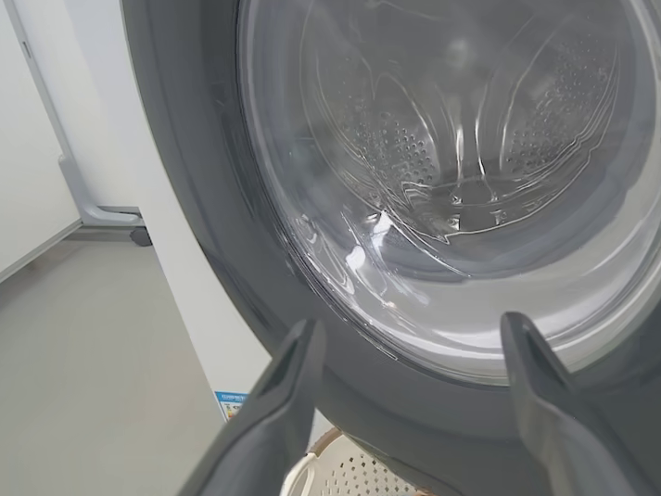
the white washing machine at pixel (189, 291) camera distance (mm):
519
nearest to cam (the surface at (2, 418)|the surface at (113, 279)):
surface at (2, 418)
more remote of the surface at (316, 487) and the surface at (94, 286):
surface at (94, 286)
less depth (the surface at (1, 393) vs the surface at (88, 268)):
surface at (1, 393)
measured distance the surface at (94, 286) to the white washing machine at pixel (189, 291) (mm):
698
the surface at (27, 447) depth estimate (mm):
720
